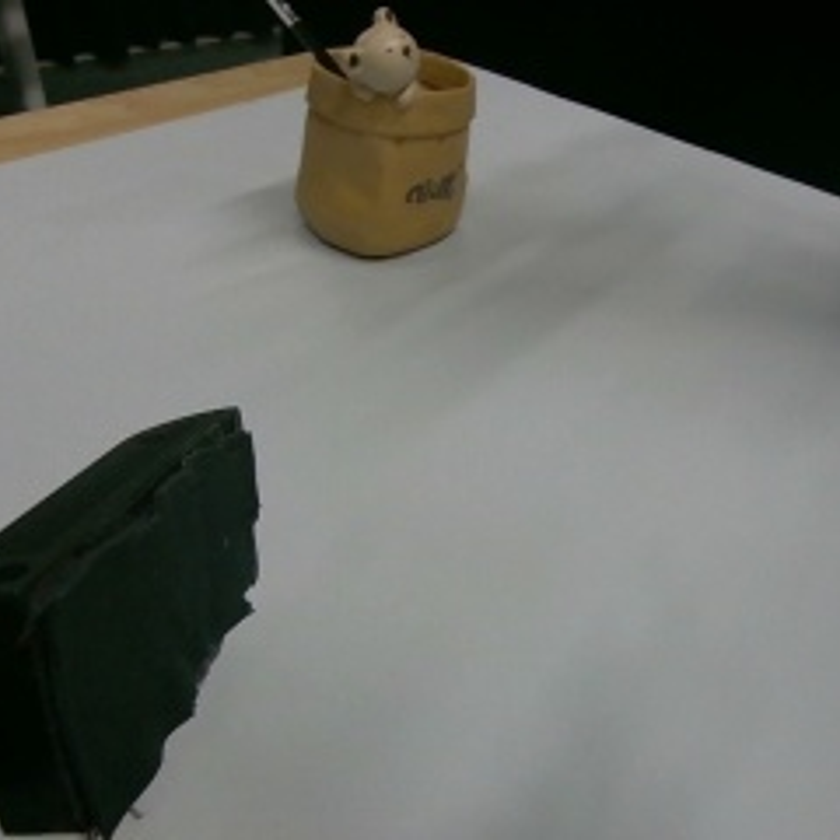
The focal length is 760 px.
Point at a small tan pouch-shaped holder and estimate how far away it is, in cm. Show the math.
Pixel: (379, 183)
Edge pixels: (304, 143), (464, 162)
Apparent size = sqrt((464 - 304)**2 + (162 - 143)**2) = 161 px
Physical size ~ 7.4 cm
Depth = focal length * physical size / apparent size = 760 * 7.4 / 161 = 34.9 cm
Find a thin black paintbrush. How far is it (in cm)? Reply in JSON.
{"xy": [327, 61], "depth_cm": 32.9}
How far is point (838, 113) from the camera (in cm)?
57.5
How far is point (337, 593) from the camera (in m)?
0.22
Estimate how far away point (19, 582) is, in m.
0.06
